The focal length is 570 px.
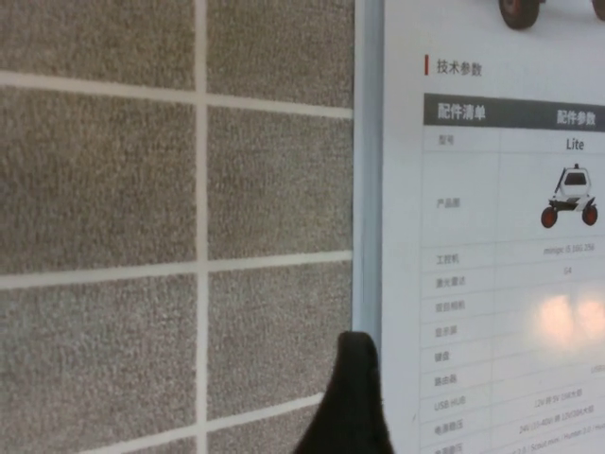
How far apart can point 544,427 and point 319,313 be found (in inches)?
4.36

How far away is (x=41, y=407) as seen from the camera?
0.14 m

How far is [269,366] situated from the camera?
16.7 cm

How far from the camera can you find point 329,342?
178mm

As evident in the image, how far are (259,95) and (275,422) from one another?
0.317 feet

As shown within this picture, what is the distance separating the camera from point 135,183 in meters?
0.15

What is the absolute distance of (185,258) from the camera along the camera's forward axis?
6.02 inches

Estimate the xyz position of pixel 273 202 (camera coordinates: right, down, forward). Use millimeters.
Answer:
(-7, -9, 166)

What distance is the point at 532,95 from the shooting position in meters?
0.20

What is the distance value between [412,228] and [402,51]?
0.180ft

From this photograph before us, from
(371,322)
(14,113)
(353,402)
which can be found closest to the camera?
(353,402)

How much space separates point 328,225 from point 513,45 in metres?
0.09

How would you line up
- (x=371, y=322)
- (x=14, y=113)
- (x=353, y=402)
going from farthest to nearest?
(x=371, y=322) → (x=14, y=113) → (x=353, y=402)

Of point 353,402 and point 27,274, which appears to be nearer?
point 353,402

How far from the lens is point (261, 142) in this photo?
0.529ft

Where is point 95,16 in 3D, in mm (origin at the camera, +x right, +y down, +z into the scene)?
(-48, -52, 137)

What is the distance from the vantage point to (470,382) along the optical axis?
0.655 ft

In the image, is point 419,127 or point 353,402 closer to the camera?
point 353,402

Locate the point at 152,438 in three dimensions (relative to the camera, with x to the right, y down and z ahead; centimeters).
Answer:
(-3.8, 5.3, 15.0)

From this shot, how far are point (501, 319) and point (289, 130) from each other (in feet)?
0.34

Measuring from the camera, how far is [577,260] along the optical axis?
0.729 feet

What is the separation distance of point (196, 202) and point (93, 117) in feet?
0.11
